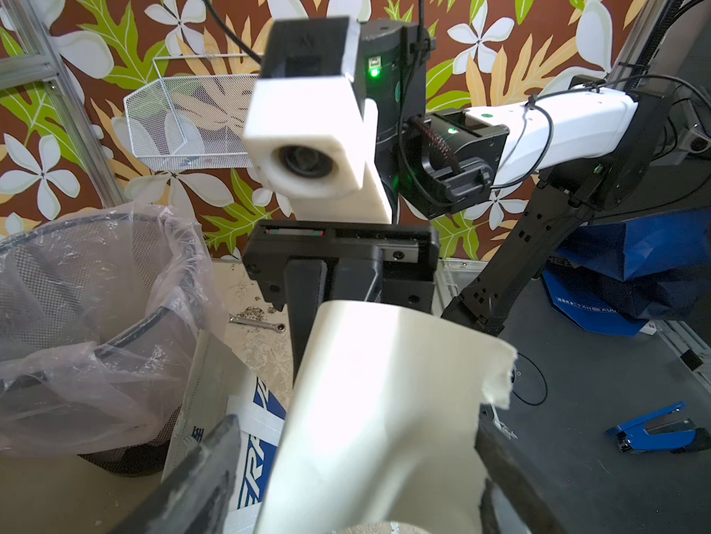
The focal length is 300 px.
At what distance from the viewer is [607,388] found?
0.546 meters

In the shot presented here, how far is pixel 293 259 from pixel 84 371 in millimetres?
225

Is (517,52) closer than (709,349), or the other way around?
(517,52)

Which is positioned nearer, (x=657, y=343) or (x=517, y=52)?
(x=517, y=52)

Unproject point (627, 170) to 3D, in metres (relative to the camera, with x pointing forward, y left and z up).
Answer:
(0.326, -0.298, 0.099)

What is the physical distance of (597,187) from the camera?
1.126ft

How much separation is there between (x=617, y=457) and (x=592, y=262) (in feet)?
1.105

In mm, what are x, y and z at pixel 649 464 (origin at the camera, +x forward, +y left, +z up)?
(460, -450, -282)

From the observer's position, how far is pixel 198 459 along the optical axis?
0.244ft

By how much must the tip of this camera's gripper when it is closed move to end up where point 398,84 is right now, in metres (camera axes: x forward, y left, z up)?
(0.076, -0.025, 0.148)

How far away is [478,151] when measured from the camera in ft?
0.727

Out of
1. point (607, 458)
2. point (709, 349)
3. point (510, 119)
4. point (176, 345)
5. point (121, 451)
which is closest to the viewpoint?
point (510, 119)

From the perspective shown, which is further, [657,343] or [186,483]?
[657,343]

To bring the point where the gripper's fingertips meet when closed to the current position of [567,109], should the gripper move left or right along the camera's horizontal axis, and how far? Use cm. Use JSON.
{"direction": "right", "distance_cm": 19.3}

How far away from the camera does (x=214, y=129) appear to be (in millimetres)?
607

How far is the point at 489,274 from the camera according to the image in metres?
0.450

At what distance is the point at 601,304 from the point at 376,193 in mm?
793

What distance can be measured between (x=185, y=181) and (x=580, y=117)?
2.395 feet

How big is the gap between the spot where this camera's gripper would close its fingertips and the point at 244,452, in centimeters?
21.8

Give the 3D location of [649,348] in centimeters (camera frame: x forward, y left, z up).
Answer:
(61.7, -60.5, -15.6)

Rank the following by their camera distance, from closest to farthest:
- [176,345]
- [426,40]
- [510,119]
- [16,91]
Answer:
[426,40]
[510,119]
[176,345]
[16,91]

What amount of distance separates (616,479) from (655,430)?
0.102 meters

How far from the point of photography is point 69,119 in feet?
1.924

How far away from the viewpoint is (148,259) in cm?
41.4

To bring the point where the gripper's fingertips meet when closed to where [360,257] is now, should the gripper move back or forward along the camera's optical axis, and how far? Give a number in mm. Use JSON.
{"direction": "forward", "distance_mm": 47}

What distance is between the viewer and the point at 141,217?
0.393 metres

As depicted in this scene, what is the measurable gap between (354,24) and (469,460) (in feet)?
0.424
